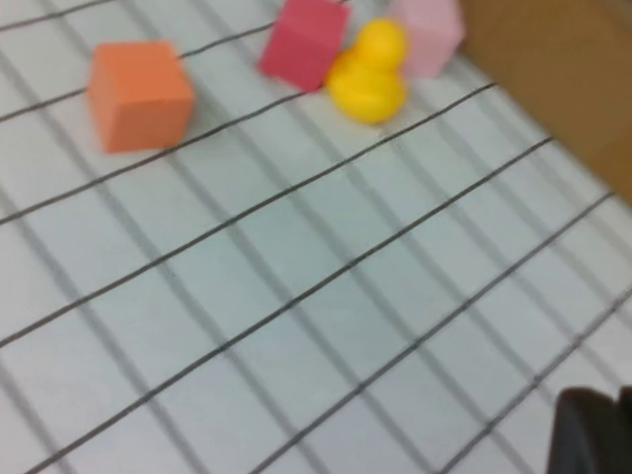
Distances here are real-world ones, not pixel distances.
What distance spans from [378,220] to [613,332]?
0.134 meters

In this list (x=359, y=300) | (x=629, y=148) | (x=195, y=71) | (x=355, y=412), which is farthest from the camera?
(x=629, y=148)

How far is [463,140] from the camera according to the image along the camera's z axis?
1.539 feet

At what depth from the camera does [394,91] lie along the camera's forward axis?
0.441 meters

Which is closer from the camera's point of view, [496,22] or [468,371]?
[468,371]

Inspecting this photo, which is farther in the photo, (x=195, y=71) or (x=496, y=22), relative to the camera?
(x=496, y=22)

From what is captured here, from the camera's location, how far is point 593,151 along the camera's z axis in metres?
0.480

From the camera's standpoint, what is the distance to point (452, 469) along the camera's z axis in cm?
34.6

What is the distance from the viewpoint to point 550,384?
0.392 metres

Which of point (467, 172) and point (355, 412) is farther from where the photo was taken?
point (467, 172)

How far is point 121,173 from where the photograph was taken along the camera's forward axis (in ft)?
1.207

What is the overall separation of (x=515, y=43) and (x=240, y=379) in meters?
0.271

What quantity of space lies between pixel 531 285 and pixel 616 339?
1.98 inches

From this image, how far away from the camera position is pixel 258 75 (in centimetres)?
43.7

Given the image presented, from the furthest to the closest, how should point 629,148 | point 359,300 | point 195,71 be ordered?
point 629,148 → point 195,71 → point 359,300

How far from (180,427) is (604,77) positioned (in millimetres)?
298

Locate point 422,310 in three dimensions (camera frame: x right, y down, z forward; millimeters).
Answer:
(50, 35, 388)

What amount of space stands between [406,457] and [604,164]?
23.0 cm

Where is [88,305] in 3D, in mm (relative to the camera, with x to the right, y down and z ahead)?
(-92, 28, 325)

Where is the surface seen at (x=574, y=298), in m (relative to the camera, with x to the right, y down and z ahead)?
(0.134, 0.032, 0.430)

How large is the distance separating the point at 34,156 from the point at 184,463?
151mm

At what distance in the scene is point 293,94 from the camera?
0.439 metres

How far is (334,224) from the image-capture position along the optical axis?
397 mm
